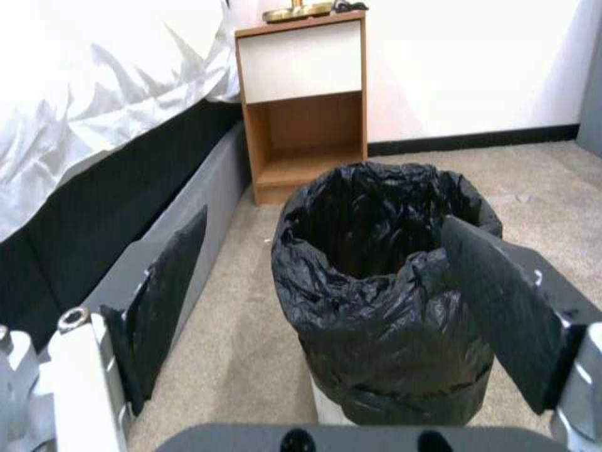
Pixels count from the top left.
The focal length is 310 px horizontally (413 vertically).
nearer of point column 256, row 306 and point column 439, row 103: point column 256, row 306
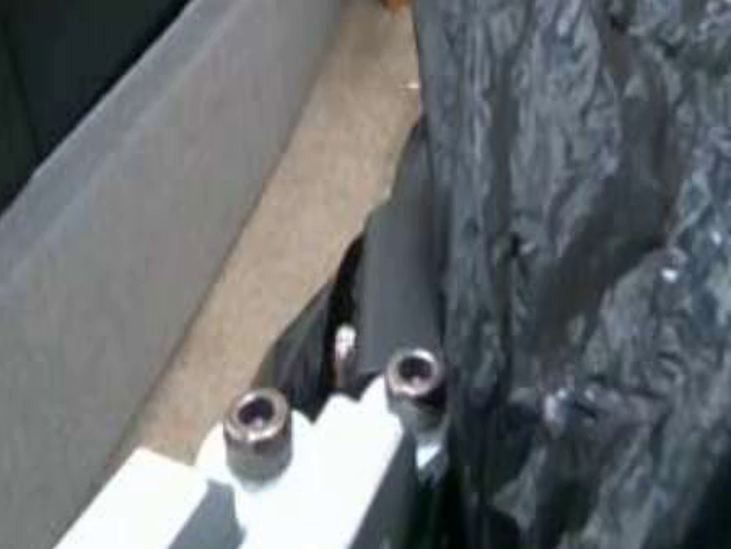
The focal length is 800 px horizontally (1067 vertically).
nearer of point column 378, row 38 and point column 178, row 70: point column 178, row 70
